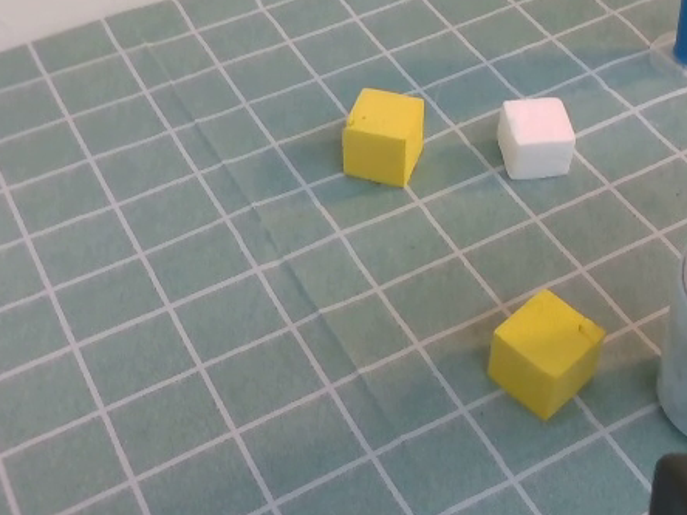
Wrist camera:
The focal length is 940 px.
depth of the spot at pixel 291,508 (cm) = 39.7
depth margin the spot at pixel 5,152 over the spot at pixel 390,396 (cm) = 11.4
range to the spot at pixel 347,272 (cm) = 47.7
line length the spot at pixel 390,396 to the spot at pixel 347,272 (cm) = 7.6
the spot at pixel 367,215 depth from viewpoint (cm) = 50.2
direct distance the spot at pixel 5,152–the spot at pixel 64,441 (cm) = 20.0
